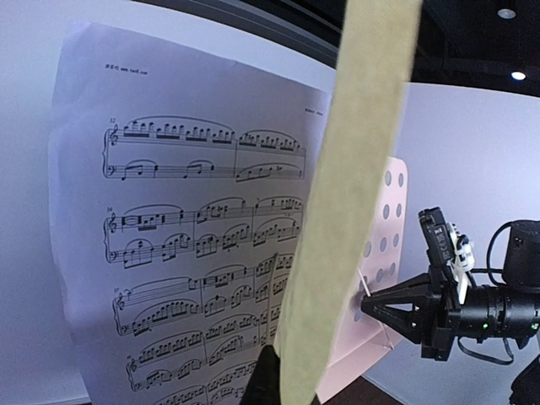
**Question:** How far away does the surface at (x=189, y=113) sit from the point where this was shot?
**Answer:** ~14.7 cm

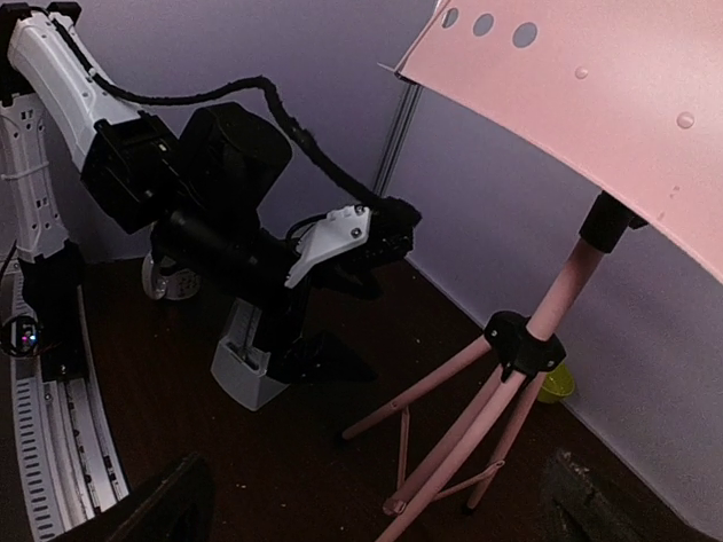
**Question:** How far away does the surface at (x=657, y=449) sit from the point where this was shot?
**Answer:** ~53.3 cm

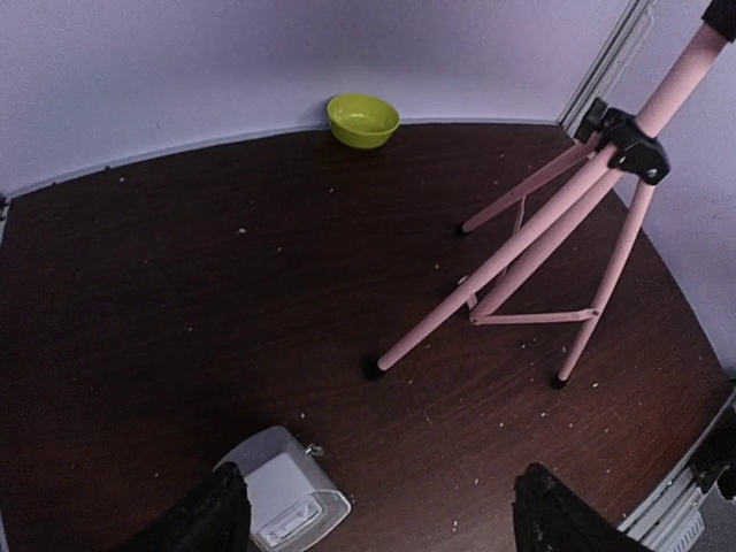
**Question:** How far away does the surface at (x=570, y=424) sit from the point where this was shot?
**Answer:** ~42.2 cm

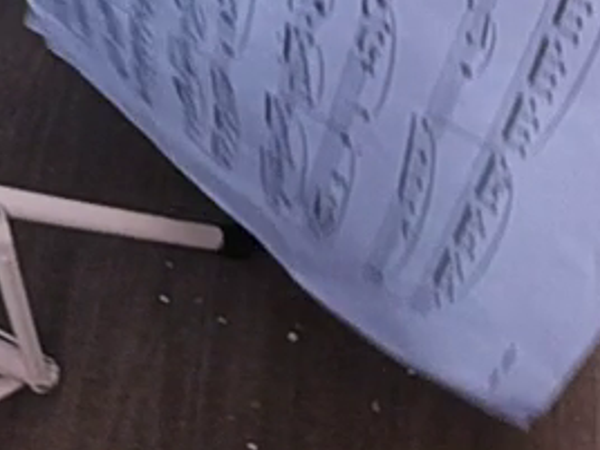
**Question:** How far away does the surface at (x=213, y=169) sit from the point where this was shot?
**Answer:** ~27.6 cm

